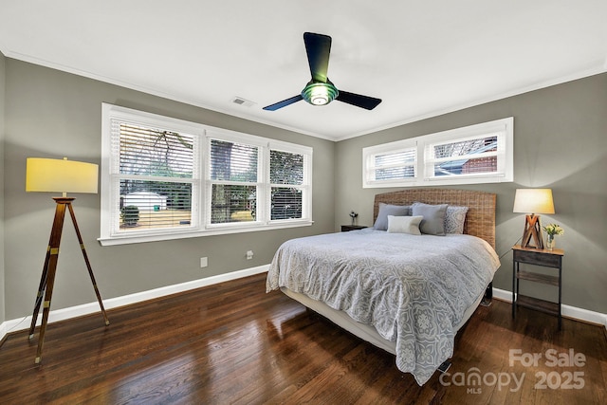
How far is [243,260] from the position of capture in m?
3.93

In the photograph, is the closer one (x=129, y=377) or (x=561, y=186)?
(x=129, y=377)

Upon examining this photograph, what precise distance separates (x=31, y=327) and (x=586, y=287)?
540 cm

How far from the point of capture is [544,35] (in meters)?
2.02

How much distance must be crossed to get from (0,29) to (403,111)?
4.36m

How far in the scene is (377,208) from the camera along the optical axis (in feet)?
14.5

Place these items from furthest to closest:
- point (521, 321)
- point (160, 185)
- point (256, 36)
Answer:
point (160, 185) → point (521, 321) → point (256, 36)

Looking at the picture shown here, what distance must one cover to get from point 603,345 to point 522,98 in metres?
2.69

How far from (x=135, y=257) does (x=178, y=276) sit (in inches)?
23.1

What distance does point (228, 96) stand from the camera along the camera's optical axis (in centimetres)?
324

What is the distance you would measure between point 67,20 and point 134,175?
153 centimetres

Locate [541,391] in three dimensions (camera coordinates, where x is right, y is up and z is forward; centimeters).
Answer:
(158, -126, 162)

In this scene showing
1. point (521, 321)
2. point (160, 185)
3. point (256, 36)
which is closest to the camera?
point (256, 36)

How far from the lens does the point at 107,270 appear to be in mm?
2777

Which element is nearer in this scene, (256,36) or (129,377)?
(129,377)

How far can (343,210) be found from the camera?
17.0ft

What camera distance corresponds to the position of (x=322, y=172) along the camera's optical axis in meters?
5.12

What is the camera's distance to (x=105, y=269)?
277cm

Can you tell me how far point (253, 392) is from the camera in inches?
62.7

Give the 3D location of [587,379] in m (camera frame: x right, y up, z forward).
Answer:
(2.00, -1.25, 1.72)

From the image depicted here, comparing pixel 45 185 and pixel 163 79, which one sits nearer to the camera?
pixel 45 185

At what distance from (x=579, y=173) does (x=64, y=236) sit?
18.1ft

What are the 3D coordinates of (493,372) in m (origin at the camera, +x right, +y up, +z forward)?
(1.40, -1.25, 1.79)
